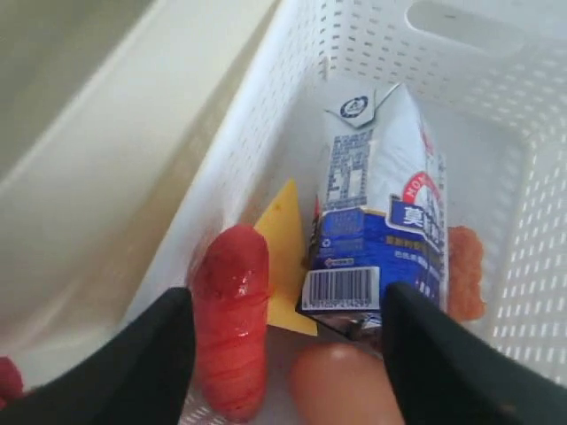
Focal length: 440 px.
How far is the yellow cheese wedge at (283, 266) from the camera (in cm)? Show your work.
True size ~ 5.9 cm
Edges: (274, 197), (293, 331)
Apparent size = sqrt((293 - 274)**2 + (331 - 197)**2) = 135 px
Depth = focal length * true size / apparent size = 440 * 5.9 / 135 = 19.2 cm
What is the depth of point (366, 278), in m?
0.16
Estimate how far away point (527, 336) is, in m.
0.18
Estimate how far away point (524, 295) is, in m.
0.20
